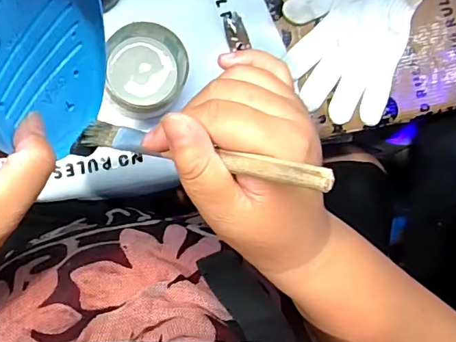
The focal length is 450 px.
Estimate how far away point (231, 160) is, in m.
0.233
